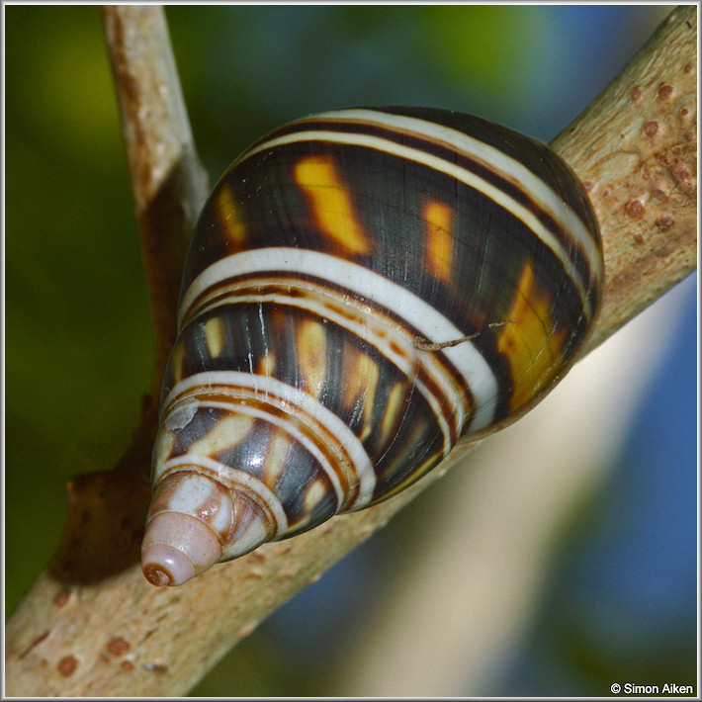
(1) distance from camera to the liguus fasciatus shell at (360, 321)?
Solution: Approximately 3.3 inches
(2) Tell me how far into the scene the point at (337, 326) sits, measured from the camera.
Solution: Approximately 3.3 inches
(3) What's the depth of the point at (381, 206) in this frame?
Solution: Approximately 3.4 inches
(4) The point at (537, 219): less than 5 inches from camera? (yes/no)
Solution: Yes
